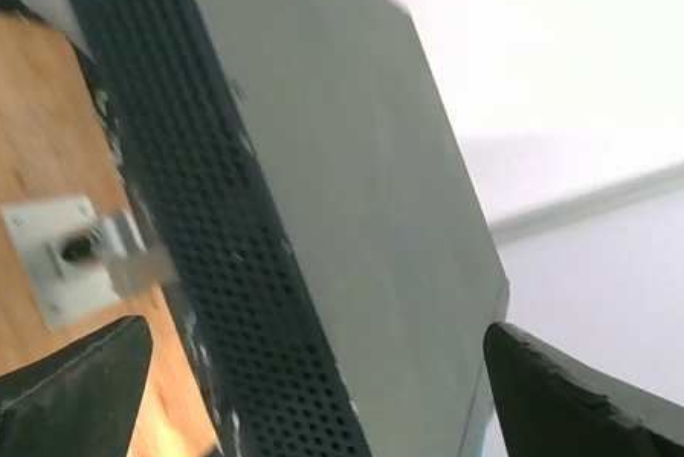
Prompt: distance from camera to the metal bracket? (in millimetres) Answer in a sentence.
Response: Its depth is about 466 millimetres.

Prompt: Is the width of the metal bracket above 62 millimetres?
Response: Yes.

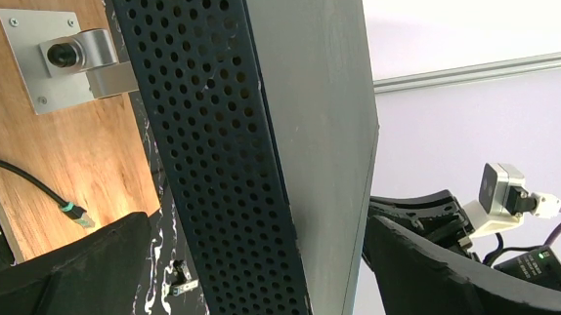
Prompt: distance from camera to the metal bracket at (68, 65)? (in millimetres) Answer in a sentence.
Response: Its depth is about 375 millimetres.

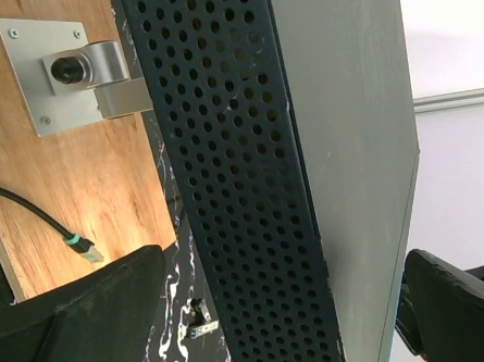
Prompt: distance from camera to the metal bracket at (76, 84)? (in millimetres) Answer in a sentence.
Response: Its depth is about 381 millimetres.

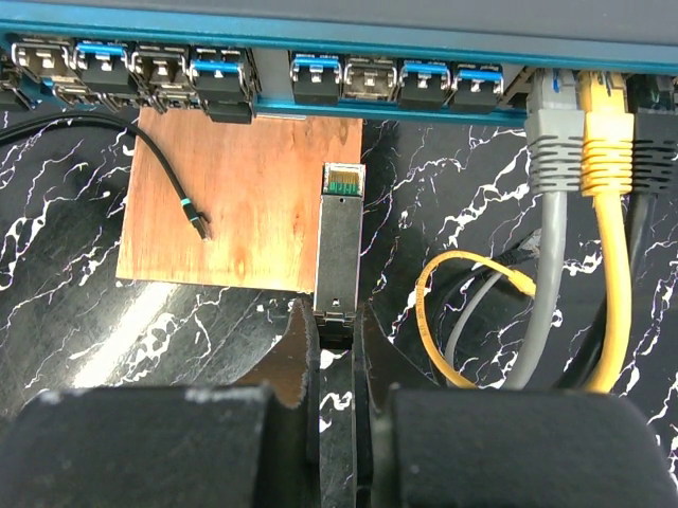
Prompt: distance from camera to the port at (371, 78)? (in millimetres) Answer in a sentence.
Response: Its depth is about 109 millimetres.

